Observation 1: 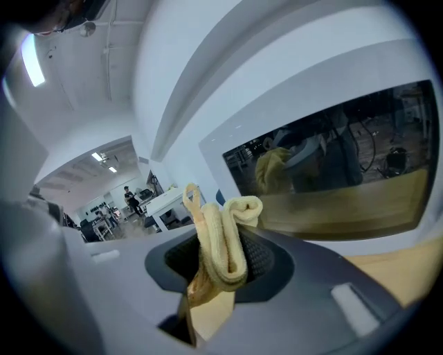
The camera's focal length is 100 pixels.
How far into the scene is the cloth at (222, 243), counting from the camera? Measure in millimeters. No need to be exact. roughly 70mm
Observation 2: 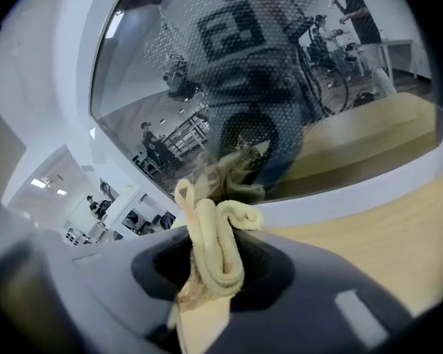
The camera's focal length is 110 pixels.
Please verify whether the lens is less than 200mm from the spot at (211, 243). yes
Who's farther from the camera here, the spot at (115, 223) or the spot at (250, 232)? the spot at (115, 223)
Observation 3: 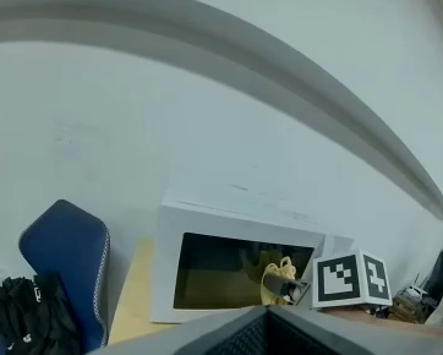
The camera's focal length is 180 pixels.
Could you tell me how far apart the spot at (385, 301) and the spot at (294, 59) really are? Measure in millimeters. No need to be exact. roughly 736mm
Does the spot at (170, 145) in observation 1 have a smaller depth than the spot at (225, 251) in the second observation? no
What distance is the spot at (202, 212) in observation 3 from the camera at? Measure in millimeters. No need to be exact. roughly 277mm
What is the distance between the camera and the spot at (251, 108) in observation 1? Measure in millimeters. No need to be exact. roughly 96mm
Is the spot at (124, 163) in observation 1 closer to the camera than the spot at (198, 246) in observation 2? no
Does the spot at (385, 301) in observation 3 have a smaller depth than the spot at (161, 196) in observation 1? yes
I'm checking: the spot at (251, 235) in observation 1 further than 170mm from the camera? no
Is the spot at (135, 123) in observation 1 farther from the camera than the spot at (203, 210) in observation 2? yes
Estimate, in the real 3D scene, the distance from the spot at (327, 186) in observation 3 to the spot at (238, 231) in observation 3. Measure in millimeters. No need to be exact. roughly 719mm
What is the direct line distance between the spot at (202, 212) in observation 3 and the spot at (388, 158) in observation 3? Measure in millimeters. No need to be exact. roughly 1245mm
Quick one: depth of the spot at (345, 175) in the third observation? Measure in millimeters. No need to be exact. roughly 833mm
